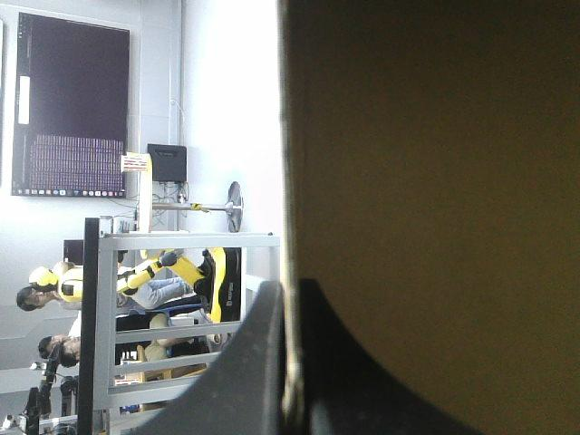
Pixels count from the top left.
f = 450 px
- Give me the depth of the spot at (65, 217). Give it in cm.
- 579 cm
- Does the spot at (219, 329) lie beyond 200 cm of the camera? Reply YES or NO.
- YES
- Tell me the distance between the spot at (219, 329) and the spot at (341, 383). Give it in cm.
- 367 cm
